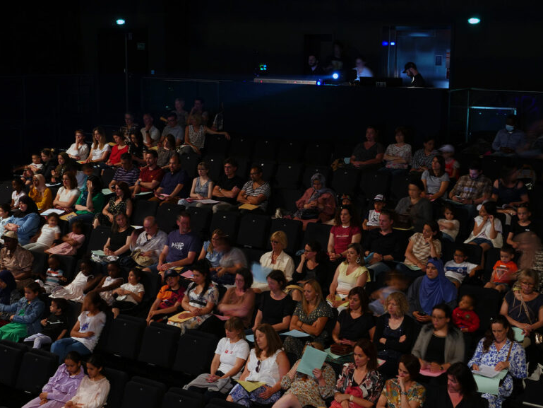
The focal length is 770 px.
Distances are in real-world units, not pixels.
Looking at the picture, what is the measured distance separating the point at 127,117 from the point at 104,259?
406cm

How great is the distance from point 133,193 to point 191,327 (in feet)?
12.0

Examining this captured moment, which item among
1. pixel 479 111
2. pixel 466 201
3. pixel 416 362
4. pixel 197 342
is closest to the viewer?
pixel 416 362

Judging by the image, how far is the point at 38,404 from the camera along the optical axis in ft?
22.1

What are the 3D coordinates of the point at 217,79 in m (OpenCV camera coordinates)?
(-0.98, -2.25, 14.01)

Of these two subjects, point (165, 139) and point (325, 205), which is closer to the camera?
point (325, 205)

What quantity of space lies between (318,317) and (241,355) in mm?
825

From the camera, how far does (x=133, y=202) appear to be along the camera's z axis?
10.1m

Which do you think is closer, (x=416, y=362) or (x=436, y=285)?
(x=416, y=362)

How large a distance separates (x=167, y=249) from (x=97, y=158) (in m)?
3.78

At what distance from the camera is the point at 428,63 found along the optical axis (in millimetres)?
13533

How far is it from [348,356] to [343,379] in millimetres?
460

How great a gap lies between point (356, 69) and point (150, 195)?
4.85 metres

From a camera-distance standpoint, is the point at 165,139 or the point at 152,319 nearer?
the point at 152,319

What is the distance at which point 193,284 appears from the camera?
787cm

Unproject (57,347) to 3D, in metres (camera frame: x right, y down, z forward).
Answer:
(-2.05, 1.37, 7.42)

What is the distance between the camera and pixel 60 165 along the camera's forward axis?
11.5m

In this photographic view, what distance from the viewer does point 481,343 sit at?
21.0 ft

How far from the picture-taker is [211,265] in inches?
338

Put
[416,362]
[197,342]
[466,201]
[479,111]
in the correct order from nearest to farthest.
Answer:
[416,362]
[197,342]
[466,201]
[479,111]

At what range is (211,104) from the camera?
41.9 feet

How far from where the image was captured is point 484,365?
20.8 feet

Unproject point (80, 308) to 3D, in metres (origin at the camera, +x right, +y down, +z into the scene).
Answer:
(-1.95, 1.06, 7.87)
